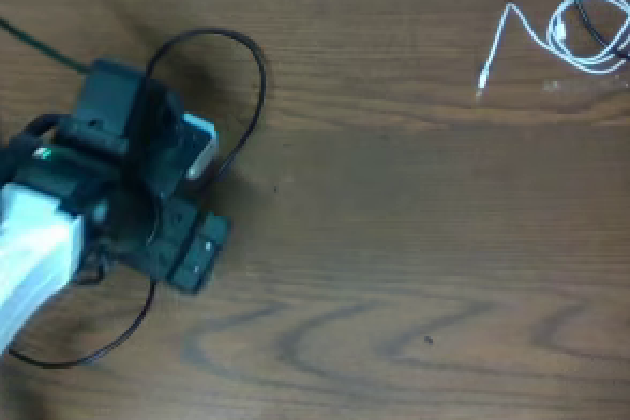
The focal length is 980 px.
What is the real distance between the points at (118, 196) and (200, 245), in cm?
17.0
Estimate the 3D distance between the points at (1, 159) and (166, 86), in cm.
14.4
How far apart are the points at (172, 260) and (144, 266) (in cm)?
2.3
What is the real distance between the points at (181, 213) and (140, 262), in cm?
4.9
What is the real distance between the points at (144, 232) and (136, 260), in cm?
4.0
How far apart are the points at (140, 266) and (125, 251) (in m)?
0.028
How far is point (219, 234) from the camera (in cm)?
76.4
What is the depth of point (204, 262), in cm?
75.7
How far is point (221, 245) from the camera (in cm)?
76.1
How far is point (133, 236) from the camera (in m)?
0.708
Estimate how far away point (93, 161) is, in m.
0.594
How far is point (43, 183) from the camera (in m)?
0.571
